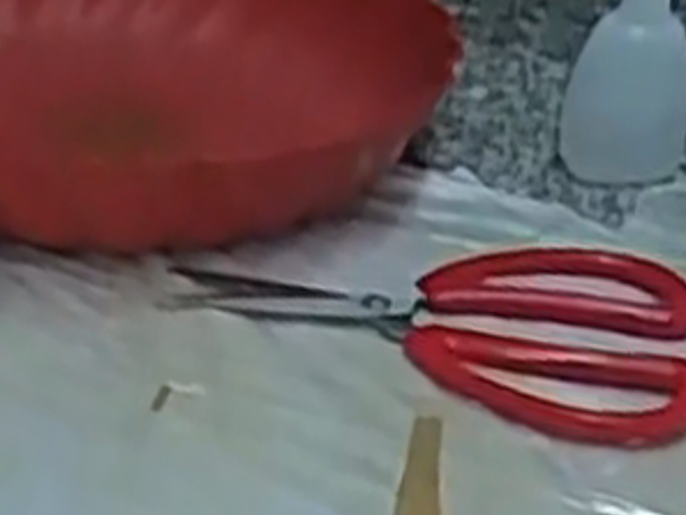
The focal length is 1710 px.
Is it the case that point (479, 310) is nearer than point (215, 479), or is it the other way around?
point (215, 479)

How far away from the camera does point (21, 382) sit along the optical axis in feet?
1.680

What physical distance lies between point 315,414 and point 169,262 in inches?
3.66

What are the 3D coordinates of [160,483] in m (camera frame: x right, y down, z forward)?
(-0.051, 0.063, 0.475)

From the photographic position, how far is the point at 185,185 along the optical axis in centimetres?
54.6

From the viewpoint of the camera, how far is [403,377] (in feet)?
1.716

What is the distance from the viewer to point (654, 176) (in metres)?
0.667

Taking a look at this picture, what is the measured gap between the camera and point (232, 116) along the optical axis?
0.702m

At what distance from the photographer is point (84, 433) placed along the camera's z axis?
492mm

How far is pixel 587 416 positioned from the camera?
20.18 inches

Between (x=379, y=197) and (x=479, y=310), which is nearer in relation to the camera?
(x=479, y=310)

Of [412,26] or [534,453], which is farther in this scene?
[412,26]

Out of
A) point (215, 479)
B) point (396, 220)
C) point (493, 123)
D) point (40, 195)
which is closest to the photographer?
point (215, 479)

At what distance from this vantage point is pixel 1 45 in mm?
724

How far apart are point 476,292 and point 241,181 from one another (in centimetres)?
8.5

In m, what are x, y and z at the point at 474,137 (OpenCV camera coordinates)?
(0.052, -0.048, 0.696)

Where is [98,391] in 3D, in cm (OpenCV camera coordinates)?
(-7.3, 4.0, 50.8)

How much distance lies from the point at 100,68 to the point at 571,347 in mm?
276

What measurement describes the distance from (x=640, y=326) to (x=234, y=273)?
0.131 meters

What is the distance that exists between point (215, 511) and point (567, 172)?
0.251 metres

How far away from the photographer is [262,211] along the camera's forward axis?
0.573 metres

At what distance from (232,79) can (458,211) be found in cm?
13.5

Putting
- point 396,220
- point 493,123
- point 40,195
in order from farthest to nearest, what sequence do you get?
point 493,123, point 396,220, point 40,195
